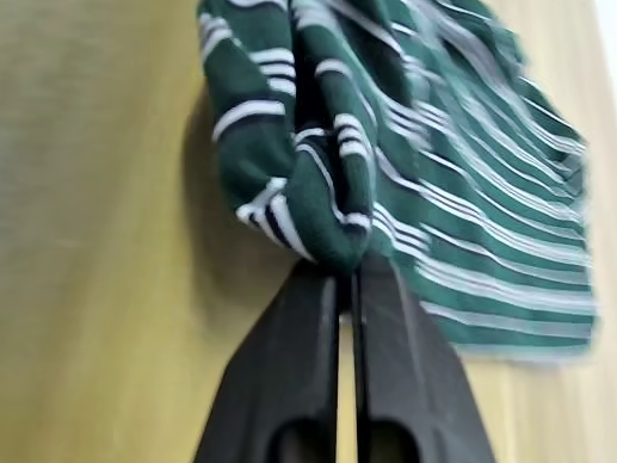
For this image, determine the depth of the spot at x=388, y=301.

It's roughly 7.0 centimetres from the lens.

From this vantage point, how far off is the spot at x=322, y=4?

It's 13.6 centimetres away.

Is the spot at x=318, y=289 or is the spot at x=223, y=16 the farther one from the camera?

The spot at x=223, y=16 is further.

Say the depth of the spot at x=350, y=34.

14.5 centimetres or so.

From the spot at x=316, y=297, how far is the spot at x=408, y=19?

~17.9 centimetres

Pick the nearer of the spot at x=316, y=297 and the spot at x=408, y=19.

The spot at x=316, y=297 is closer to the camera.

The spot at x=318, y=289 and the spot at x=322, y=4: distance?

My estimate is 11.5 centimetres.

Now find how far the spot at x=350, y=34 is from the spot at x=388, y=301.

That's roughly 11.9 centimetres.

